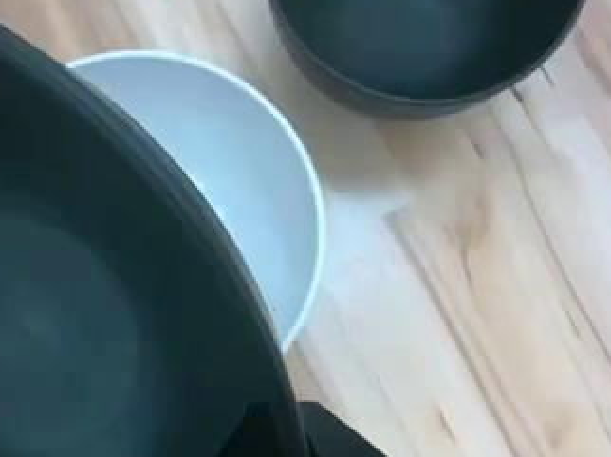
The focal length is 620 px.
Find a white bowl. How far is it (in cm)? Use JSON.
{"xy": [205, 116], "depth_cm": 26.4}
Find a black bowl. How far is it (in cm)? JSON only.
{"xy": [408, 44], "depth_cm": 33.4}
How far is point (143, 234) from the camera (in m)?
0.127
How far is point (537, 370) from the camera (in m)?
0.334
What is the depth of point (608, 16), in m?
0.350
